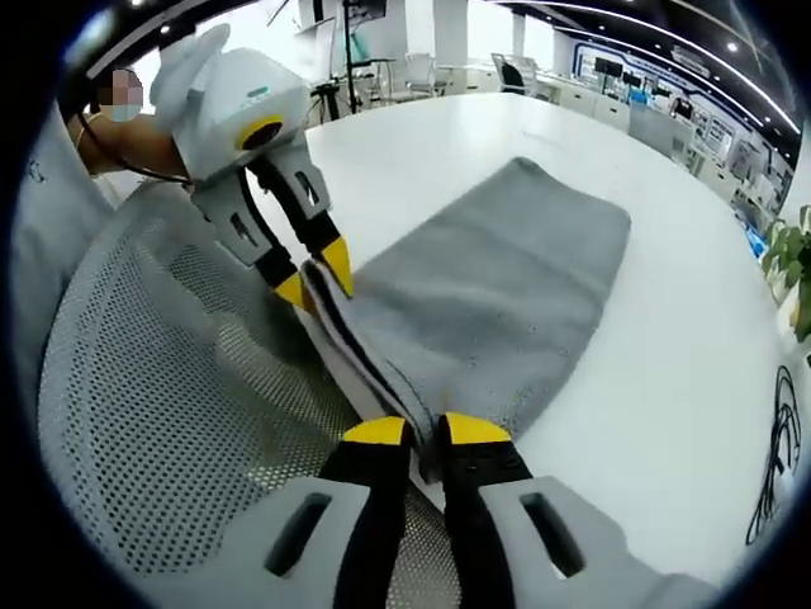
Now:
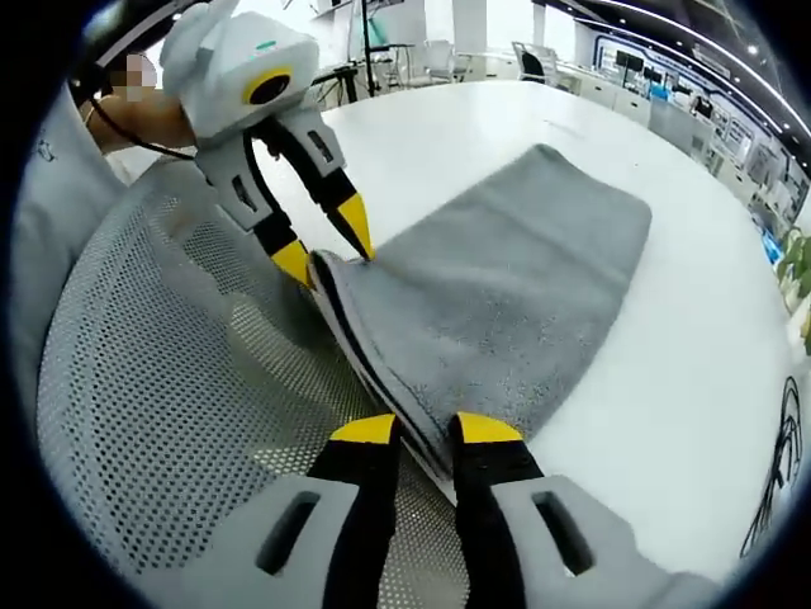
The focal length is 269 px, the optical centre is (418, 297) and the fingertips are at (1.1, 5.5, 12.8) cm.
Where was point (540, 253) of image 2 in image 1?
[519, 266]
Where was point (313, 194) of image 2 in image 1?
[299, 234]
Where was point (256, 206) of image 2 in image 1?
[256, 242]
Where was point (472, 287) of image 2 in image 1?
[452, 302]
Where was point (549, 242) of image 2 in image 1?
[528, 255]
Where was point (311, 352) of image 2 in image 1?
[298, 370]
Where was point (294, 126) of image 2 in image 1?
[283, 166]
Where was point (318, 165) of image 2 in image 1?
[304, 207]
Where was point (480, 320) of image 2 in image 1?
[462, 332]
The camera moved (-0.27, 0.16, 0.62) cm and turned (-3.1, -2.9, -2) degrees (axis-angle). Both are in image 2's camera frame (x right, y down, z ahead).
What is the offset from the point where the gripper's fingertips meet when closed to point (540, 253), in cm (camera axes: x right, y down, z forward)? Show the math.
Same point in image 1: (519, 266)
Lens distortion: small
Without the rotation = (519, 266) rotated by (3.1, 2.9, 2) degrees = (537, 254)
Parallax in x = 537 - 540 = -3 px, too small to triangulate
Depth by eye: about 20.0 cm
Right of the camera: about 9.9 cm
Down from the camera: about -3.6 cm
From the fingertips = (right, down, depth) - fingertips = (9.9, -3.6, 20.0) - (1.1, 5.5, 12.8) = (8.8, -9.1, 7.2) cm
Between the fingers? no
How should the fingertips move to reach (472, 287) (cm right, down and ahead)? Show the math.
Same point in image 1: (452, 302)
Lens distortion: small
Without the rotation = (452, 302) rotated by (3.1, 2.9, 2) degrees = (466, 289)
Parallax in x = 466 - 472 = -6 px, too small to triangulate
Depth by eye: about 18.4 cm
Right of the camera = (x - centre x) * depth / focal length = (472 - 418) * 18.4 / 269 = 3.7 cm
Down from the camera = (y - centre y) * depth / focal length = (287 - 297) * 18.4 / 269 = -0.7 cm
From the fingertips = (right, down, depth) - fingertips = (3.7, -0.7, 18.4) - (1.1, 5.5, 12.8) = (2.6, -6.2, 5.6) cm
Between the fingers? no
